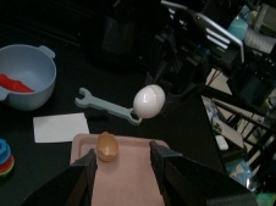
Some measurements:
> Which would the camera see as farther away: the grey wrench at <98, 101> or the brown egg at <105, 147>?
The grey wrench.
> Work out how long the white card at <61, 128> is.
Around 100 millimeters.
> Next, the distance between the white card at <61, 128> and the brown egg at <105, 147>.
Around 95 millimeters.
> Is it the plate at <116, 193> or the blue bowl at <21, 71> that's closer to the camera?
The plate.
